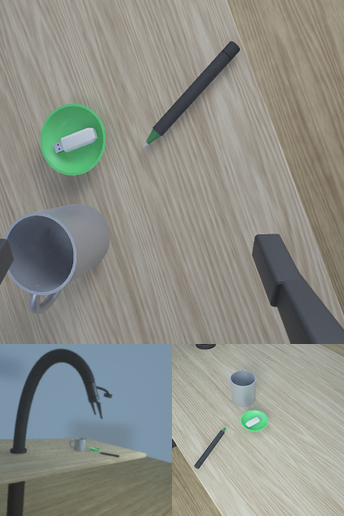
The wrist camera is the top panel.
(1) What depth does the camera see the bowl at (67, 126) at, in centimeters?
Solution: around 39.1 centimeters
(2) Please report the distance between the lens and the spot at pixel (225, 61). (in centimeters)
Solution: around 34.7 centimeters
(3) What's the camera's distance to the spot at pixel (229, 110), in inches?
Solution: around 14.1 inches
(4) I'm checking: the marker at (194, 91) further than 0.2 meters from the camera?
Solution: yep
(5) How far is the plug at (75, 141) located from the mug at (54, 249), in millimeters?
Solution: around 137 millimeters
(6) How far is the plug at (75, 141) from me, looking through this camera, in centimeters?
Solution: around 37.7 centimeters
